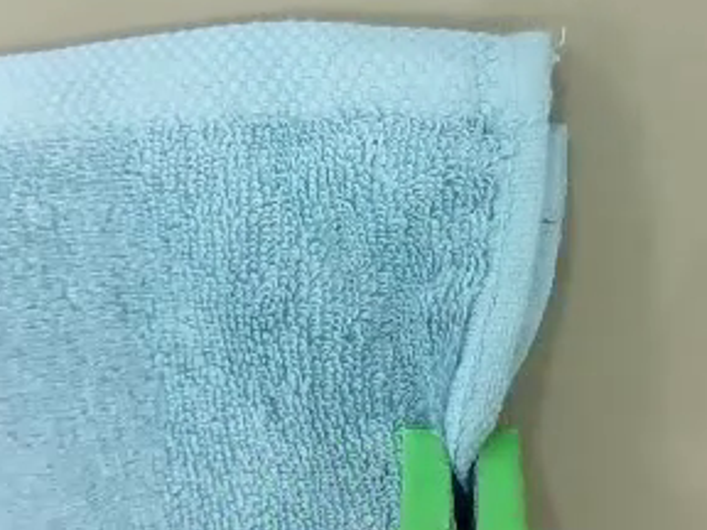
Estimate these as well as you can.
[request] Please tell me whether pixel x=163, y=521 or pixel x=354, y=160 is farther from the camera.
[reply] pixel x=163, y=521
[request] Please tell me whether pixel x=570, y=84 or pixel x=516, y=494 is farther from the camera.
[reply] pixel x=570, y=84
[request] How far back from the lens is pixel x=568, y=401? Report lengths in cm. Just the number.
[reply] 16.1
